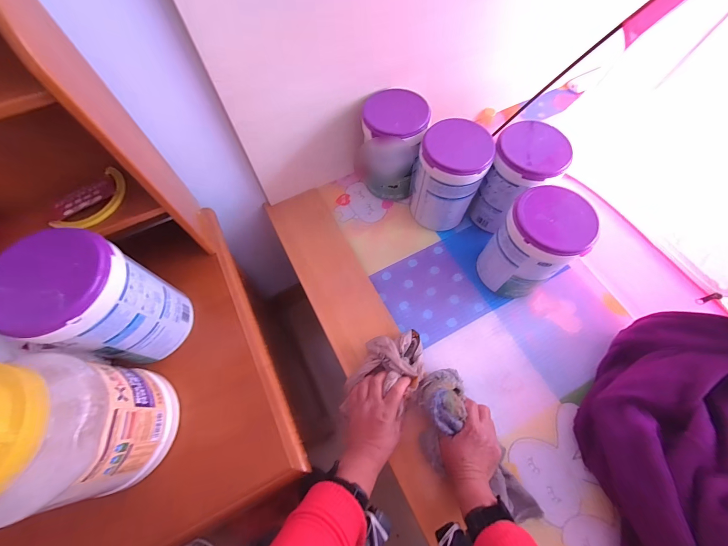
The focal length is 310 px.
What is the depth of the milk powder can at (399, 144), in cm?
65.5
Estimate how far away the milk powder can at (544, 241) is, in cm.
55.1
